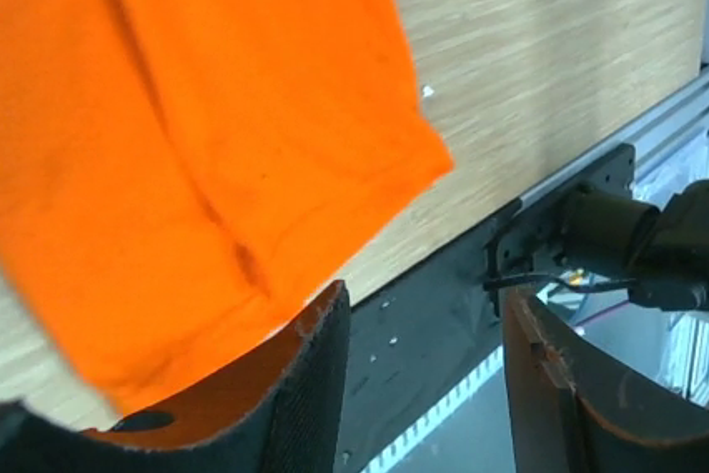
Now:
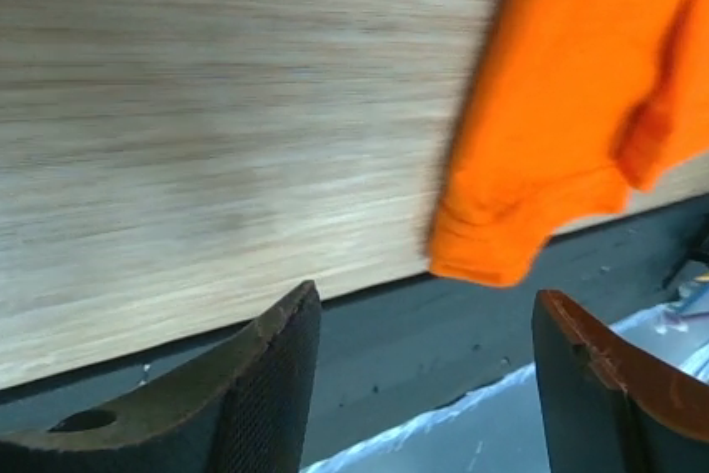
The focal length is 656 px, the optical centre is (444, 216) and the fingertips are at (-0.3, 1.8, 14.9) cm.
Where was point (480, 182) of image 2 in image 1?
[106, 367]
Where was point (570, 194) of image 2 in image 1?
[233, 326]
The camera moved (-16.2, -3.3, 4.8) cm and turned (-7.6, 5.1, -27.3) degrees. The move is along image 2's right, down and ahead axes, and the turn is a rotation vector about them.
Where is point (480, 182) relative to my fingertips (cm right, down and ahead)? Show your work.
Same point in image 1: (106, 367)
Lens distortion: small
With the camera's turn undone = (106, 367) rotated by (7.6, -5.1, 27.3) degrees = (19, 94)
Shift in x = 19 - 480 = -461 px
Pixels from centre = 19 - 444 = -425 px
Depth = (focal length * move right - pixels from centre * move ahead) / shift = (656 * (-16.2) - (-425) * 4.8) / (-461) = (-10627.2 - (-2040)) / (-461) = -8587.2 / (-461) = 18.6 cm
Right of the camera = (x - centre x) * depth / focal length = (480 - 444) * 18.6 / 656 = 1.0 cm
Down from the camera = (y - centre y) * depth / focal length = (182 - 216) * 18.6 / 656 = -1.0 cm
From the fingertips = (right, down, depth) - fingertips = (1.0, -1.0, 18.6) - (-0.3, 1.8, 14.9) = (1.3, -2.8, 3.7) cm
Would the fingertips close on that exact spot? no
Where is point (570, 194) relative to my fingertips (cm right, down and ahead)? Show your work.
Same point in image 1: (233, 326)
Lens distortion: small
With the camera's turn undone = (233, 326) rotated by (7.6, -5.1, 27.3) degrees = (162, 118)
Shift in x = 162 - 570 = -408 px
Pixels from centre = 162 - 444 = -282 px
Depth = (focal length * move right - pixels from centre * move ahead) / shift = (656 * (-16.2) - (-282) * 4.8) / (-408) = (-10627.2 - (-1353.6)) / (-408) = -9273.6 / (-408) = 22.7 cm
Right of the camera = (x - centre x) * depth / focal length = (570 - 444) * 22.7 / 656 = 4.4 cm
Down from the camera = (y - centre y) * depth / focal length = (194 - 216) * 22.7 / 656 = -0.8 cm
From the fingertips = (right, down, depth) - fingertips = (4.4, -0.8, 22.7) - (-0.3, 1.8, 14.9) = (4.7, -2.6, 7.8) cm
Would the fingertips close on that exact spot? no
